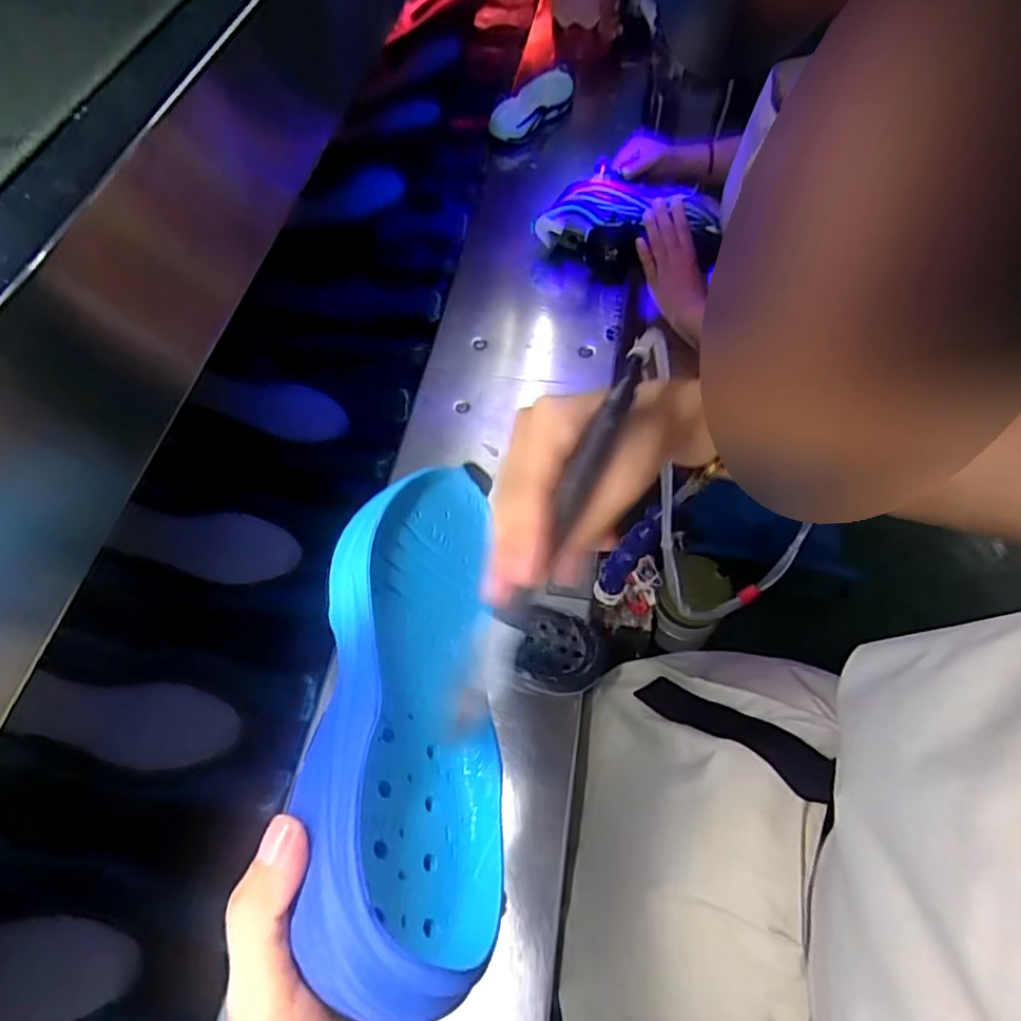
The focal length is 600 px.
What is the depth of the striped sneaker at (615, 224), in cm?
84.3
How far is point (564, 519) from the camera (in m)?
0.237
